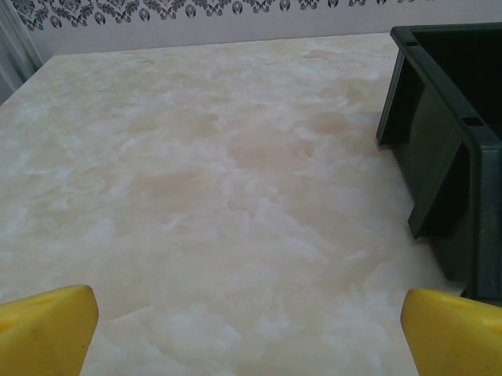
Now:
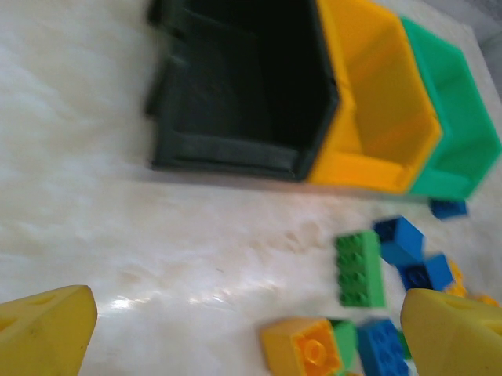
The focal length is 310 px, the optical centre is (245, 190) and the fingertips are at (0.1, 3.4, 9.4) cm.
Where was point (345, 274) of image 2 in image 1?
out of view
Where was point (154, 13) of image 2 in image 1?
[388, 136]
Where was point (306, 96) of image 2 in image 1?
out of view
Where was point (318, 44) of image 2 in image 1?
out of view
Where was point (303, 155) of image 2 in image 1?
out of view
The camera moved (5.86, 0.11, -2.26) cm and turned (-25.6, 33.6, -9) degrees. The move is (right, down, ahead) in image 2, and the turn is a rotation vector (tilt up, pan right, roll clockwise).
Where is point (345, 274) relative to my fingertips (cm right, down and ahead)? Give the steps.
Same point in image 1: out of view, so can't triangulate
Depth ≈ 26.8 cm
Right of the camera = (x - centre x) × depth / focal length = (345 - 245) × 26.8 / 310 = 8.6 cm
Down from the camera = (y - centre y) × depth / focal length = (274 - 190) × 26.8 / 310 = 7.3 cm
From the fingertips = (right, down, depth) - fingertips = (8.6, 7.3, 26.8) - (0.1, 3.4, 9.4) = (8.5, 3.9, 17.4) cm
Is that point where the fingertips would close? no
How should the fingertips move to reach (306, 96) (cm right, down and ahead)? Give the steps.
Same point in image 1: out of view, so can't triangulate
Depth ≈ 23.3 cm
Right of the camera = (x - centre x) × depth / focal length = (306 - 245) × 23.3 / 310 = 4.6 cm
Down from the camera = (y - centre y) × depth / focal length = (96 - 190) × 23.3 / 310 = -7.1 cm
From the fingertips = (right, down, depth) - fingertips = (4.6, -7.1, 23.3) - (0.1, 3.4, 9.4) = (4.5, -10.5, 13.9) cm
Is that point where the fingertips would close? no
